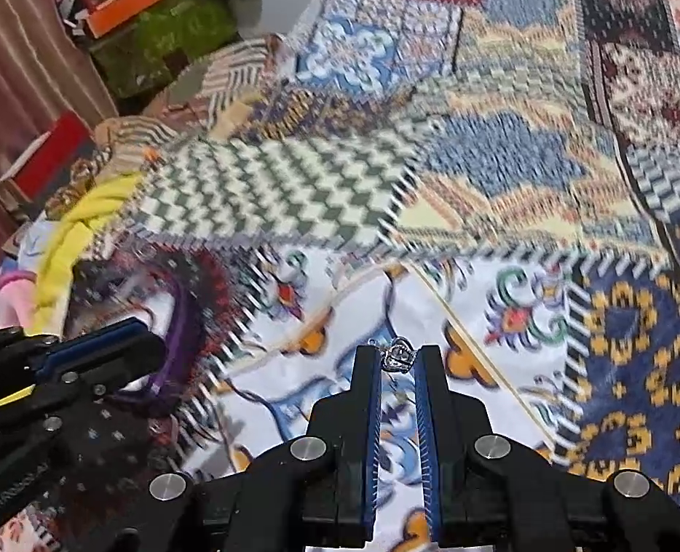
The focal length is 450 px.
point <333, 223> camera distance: 28.8 cm
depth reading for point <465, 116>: 36.4 cm
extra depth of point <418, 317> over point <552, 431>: 4.5 cm
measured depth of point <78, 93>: 149.3 cm
